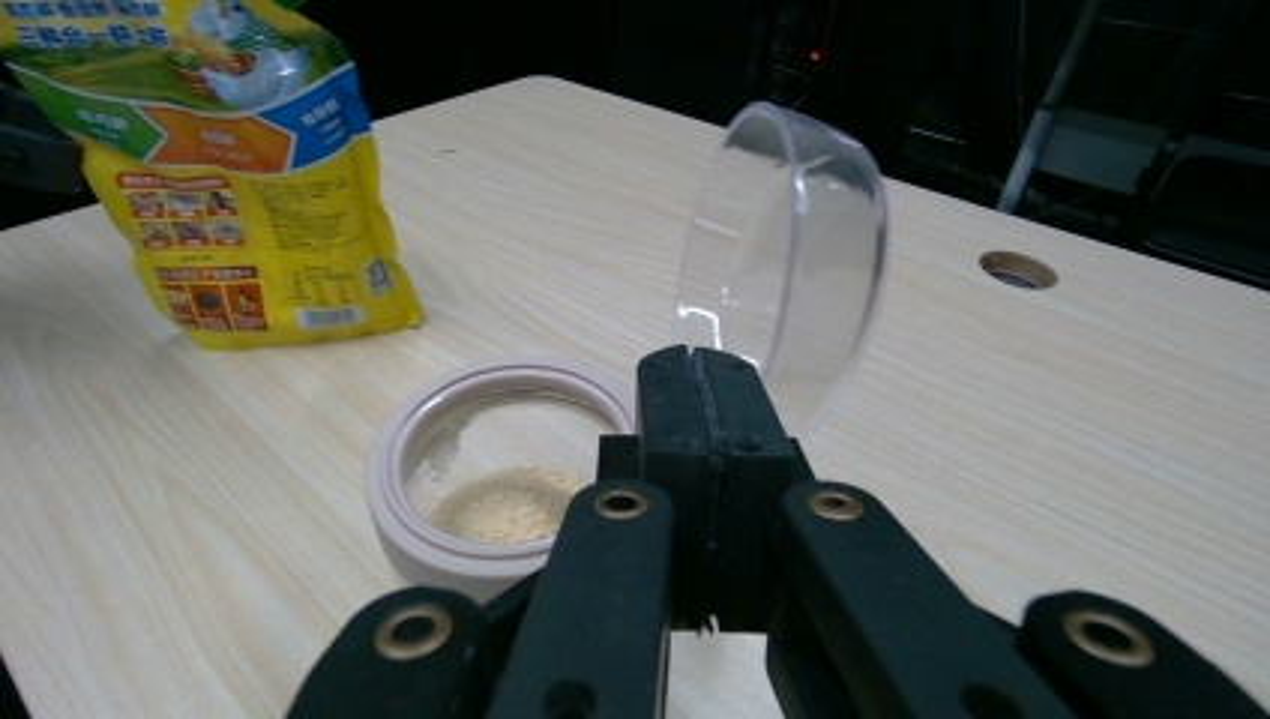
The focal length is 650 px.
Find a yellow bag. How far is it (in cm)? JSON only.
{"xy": [199, 91], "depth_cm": 27.0}
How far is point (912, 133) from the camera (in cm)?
185.1
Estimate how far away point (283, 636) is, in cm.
23.2
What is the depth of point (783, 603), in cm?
7.6
